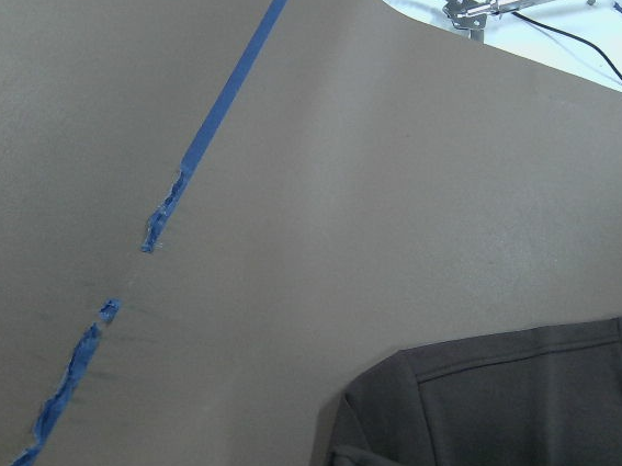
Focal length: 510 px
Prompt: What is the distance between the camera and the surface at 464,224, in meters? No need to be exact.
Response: approximately 0.32 meters

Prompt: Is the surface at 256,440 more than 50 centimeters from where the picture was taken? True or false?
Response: false

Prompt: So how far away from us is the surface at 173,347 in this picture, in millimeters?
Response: approximately 255 millimeters

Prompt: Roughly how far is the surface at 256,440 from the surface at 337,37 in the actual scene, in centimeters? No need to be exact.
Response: approximately 28 centimeters

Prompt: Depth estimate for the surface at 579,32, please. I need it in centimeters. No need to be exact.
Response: approximately 60 centimeters

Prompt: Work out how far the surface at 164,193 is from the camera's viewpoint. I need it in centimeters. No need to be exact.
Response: approximately 30 centimeters

